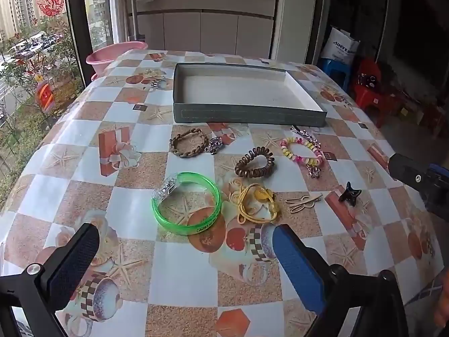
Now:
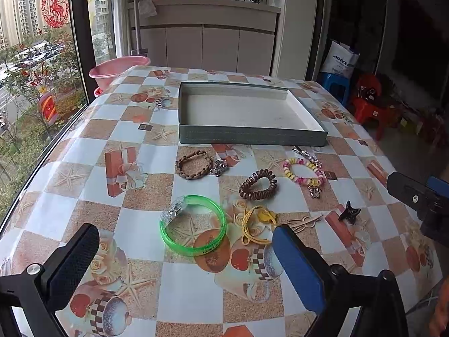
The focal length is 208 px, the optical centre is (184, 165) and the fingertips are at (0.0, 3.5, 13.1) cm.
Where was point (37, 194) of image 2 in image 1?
[31, 177]
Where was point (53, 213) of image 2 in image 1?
[45, 195]
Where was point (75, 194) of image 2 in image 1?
[68, 175]
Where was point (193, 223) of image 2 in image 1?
[186, 201]
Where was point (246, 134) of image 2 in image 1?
[243, 112]
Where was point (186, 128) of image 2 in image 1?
[181, 107]
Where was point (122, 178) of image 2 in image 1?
[115, 158]
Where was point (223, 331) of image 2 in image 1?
[218, 315]
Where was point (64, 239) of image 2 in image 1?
[56, 220]
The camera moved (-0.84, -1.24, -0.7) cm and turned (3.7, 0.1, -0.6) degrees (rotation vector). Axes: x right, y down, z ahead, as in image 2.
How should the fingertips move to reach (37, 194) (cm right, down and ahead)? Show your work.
Same point in image 1: (31, 177)
Lens distortion: too large to triangulate
Depth by eye ≈ 25.0 cm
Right of the camera ≈ -21.9 cm
Down from the camera ≈ 4.4 cm
From the fingertips = (right, down, depth) - fingertips = (-21.9, 4.4, 25.0) - (0.0, 3.5, 13.1) = (-21.9, 0.9, 11.9) cm
Between the fingers? no
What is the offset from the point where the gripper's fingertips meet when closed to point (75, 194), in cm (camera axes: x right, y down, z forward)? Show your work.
Same point in image 1: (68, 175)
Lens distortion: too large to triangulate
Depth by eye ≈ 25.8 cm
Right of the camera ≈ -15.2 cm
Down from the camera ≈ 4.0 cm
From the fingertips = (right, down, depth) - fingertips = (-15.2, 4.0, 25.8) - (0.0, 3.5, 13.1) = (-15.2, 0.5, 12.7) cm
Between the fingers? no
